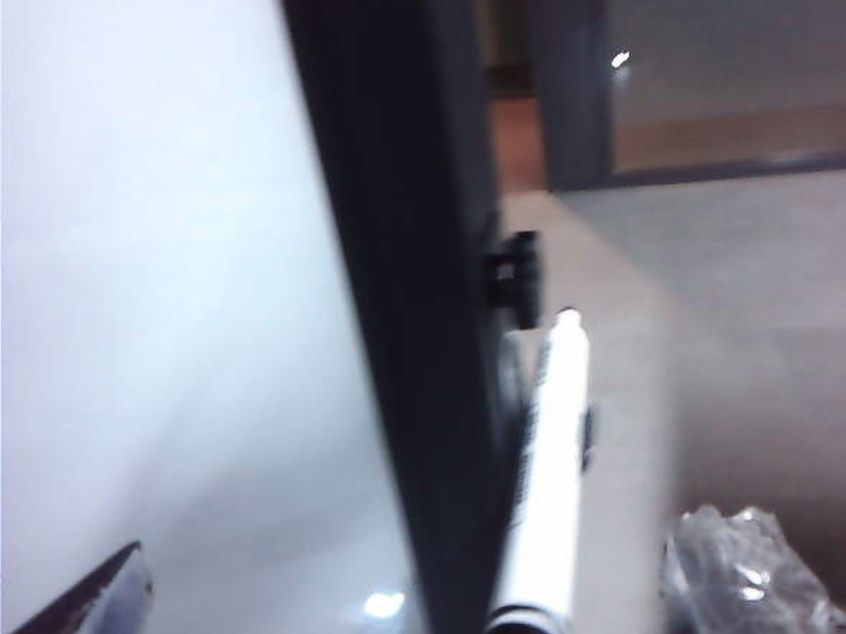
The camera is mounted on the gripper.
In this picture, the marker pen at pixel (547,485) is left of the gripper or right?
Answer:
right
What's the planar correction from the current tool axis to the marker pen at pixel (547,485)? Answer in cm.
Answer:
right 2.8, down 4.4
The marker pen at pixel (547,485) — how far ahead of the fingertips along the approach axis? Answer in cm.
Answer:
5.3
